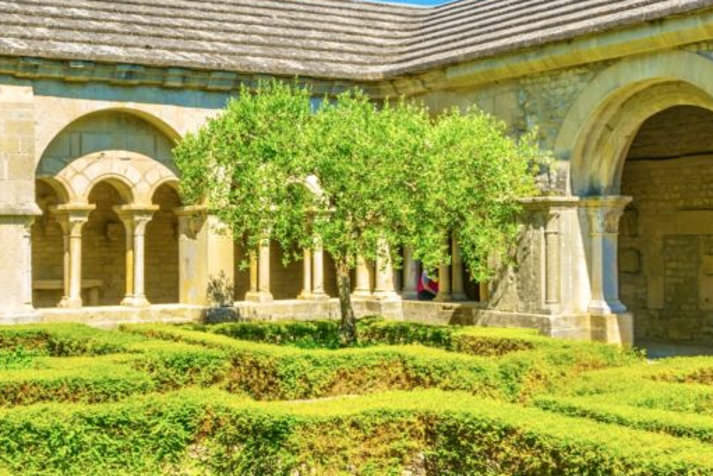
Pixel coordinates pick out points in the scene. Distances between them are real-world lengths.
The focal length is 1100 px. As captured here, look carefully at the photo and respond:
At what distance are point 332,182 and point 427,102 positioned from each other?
14.1 ft

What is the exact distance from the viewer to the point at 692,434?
6.58 meters

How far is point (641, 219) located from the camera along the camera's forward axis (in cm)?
1856

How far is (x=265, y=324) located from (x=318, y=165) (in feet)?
6.92

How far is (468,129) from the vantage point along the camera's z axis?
12774 millimetres

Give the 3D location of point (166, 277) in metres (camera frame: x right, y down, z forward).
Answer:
(-3.61, 0.75, 20.74)

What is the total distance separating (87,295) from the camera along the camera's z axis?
19.6 meters

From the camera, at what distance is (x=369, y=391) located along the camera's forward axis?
9980 millimetres

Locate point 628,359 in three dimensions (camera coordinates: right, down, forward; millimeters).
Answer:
(2436, 1095, 10326)

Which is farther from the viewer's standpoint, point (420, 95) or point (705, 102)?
point (420, 95)

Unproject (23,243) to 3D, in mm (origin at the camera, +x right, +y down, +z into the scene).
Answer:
(-4205, 74, 13545)

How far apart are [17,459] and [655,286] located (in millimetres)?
13339

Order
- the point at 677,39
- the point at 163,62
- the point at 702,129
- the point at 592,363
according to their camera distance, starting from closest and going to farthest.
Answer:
the point at 592,363 → the point at 677,39 → the point at 163,62 → the point at 702,129

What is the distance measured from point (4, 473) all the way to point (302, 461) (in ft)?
6.61

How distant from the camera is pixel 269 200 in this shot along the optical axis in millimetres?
12519

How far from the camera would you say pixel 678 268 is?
17.9m

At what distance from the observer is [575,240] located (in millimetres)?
14050

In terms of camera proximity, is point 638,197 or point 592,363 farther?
point 638,197

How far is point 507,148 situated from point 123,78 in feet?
16.7

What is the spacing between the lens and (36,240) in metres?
18.8

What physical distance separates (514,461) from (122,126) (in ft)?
31.9

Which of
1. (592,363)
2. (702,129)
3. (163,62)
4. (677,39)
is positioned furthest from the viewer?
(702,129)

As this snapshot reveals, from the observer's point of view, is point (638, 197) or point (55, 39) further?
point (638, 197)
